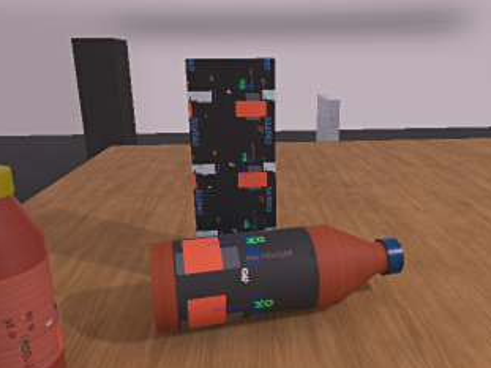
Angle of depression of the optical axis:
16 deg
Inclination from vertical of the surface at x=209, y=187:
0 deg
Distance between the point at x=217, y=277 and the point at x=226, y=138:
11.0 centimeters
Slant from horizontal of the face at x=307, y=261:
54 deg
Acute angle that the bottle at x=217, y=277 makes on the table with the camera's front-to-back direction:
80 deg
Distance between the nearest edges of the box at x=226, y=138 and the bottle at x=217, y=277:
0.4 centimeters
